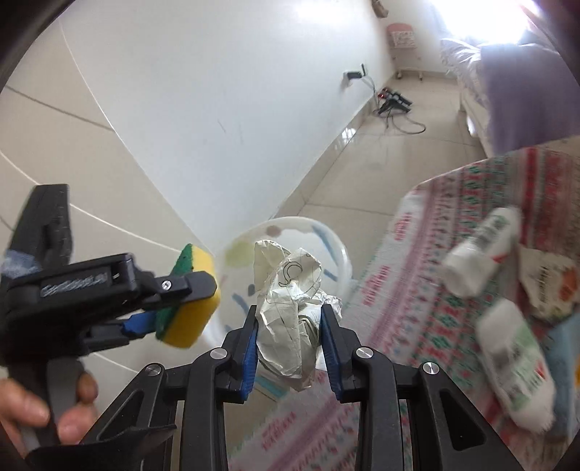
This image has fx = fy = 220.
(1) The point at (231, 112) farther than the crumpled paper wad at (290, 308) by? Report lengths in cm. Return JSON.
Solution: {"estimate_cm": 33.7}
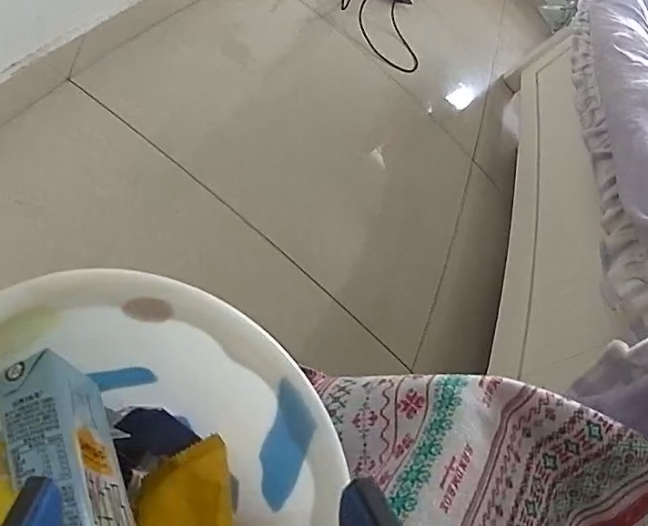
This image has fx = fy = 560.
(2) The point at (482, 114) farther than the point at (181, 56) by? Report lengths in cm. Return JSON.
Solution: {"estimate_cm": 54.1}
